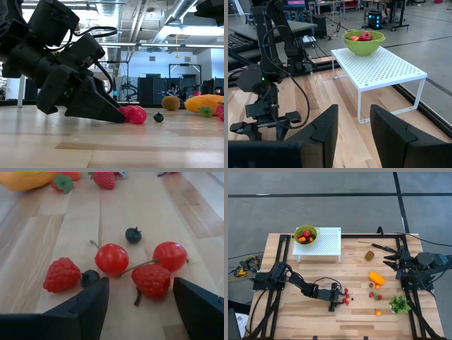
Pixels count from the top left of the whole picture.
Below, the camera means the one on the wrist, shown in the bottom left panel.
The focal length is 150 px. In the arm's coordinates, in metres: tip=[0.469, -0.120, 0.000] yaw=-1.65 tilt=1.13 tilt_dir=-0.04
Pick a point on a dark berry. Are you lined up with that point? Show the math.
Dark berry: at (133, 234)
Where the gripper would land if it went straight down: (144, 283)
Gap right in the image ≈ -0.007 m
Gap up in the image ≈ 0.050 m
Image right, in the arm's axes = (cos(yaw), sin(yaw)) = (cos(-1.65), sin(-1.65)) = (-0.079, -0.997)
Image up, in the arm's axes = (-sin(yaw), cos(yaw)) = (0.997, -0.079)
Move = gap right × image right + gap up × image up = -0.007 × (-0.079, -0.997) + 0.050 × (0.997, -0.079) = (0.050, 0.003) m
Target = tip + move = (0.469, -0.120) + (0.050, 0.003) = (0.519, -0.117) m
Distance to move = √(0.050² + 0.003²) = 0.050 m
Lined up (within 0.02 m)? 0.050 ≥ 0.02, so no
